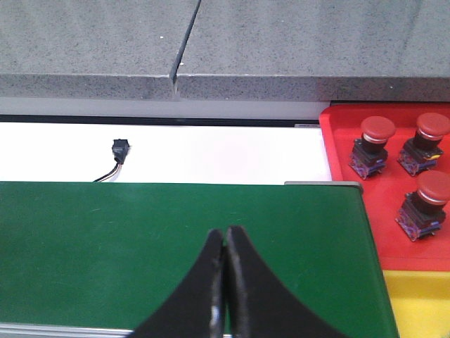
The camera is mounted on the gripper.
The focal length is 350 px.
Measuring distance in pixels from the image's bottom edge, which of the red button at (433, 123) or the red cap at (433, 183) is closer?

the red cap

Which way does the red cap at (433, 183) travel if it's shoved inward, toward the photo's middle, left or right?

left

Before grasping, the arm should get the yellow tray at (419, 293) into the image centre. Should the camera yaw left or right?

right

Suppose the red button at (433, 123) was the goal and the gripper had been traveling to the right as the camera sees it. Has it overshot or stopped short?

stopped short

